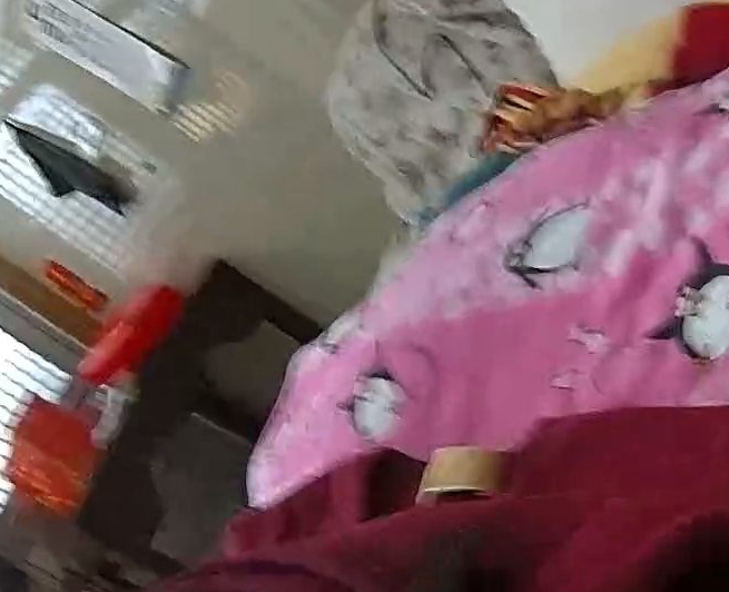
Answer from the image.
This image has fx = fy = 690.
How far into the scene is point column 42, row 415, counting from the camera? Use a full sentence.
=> The estimated depth of point column 42, row 415 from the camera is 182.6 cm.
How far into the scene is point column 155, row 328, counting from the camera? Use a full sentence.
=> The estimated depth of point column 155, row 328 from the camera is 204.7 cm.
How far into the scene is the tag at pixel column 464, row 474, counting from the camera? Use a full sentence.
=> The estimated depth of the tag at pixel column 464, row 474 from the camera is 25.1 cm.
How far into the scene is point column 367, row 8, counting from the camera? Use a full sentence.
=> The estimated depth of point column 367, row 8 from the camera is 89.6 cm.
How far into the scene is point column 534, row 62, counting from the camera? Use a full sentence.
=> The estimated depth of point column 534, row 62 from the camera is 69.5 cm.
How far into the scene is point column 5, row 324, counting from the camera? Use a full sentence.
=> The estimated depth of point column 5, row 324 from the camera is 242.0 cm.
